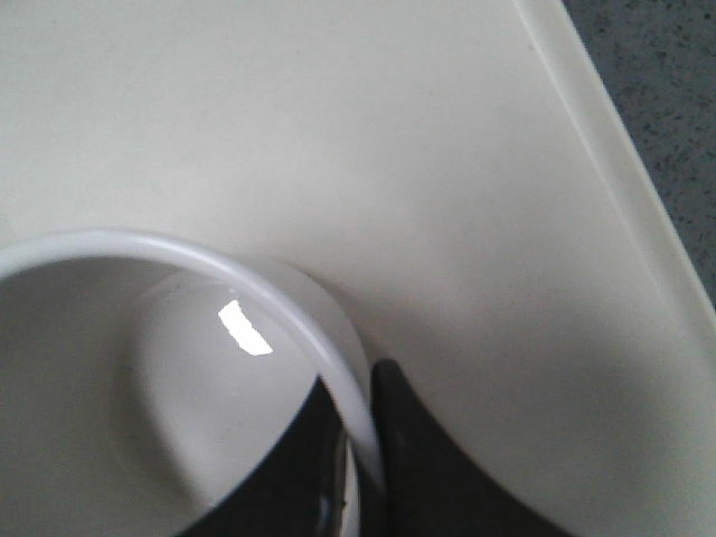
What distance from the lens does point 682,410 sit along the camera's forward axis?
7.67 inches

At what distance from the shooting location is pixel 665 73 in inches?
7.95

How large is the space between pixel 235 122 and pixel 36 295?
3.90 inches

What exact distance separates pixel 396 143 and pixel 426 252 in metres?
0.04

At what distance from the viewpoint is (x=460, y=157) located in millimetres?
195

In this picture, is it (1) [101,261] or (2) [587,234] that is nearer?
(1) [101,261]

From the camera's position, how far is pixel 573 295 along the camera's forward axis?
19.5cm

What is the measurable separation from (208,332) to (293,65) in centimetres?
9.6

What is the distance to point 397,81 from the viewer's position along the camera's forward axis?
0.20m

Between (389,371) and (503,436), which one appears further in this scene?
(503,436)

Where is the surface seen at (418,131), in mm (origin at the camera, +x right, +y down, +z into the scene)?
(23, -44, 194)

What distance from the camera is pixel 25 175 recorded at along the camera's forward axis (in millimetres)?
188

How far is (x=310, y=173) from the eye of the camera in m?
0.19

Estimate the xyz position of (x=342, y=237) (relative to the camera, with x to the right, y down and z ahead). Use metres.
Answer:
(-0.004, -0.006, 0.192)

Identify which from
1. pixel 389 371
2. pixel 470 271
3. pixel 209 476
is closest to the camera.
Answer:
pixel 389 371

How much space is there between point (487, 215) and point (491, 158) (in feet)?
0.07

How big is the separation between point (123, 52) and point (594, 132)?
16.5 centimetres

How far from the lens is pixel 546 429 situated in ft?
0.63

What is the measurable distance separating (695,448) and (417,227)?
0.12 meters

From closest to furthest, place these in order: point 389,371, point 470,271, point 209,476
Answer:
point 389,371 < point 209,476 < point 470,271

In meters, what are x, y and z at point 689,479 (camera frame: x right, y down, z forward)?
(0.117, 0.078, 0.194)

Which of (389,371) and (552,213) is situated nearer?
(389,371)

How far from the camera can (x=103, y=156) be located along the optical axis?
189 mm
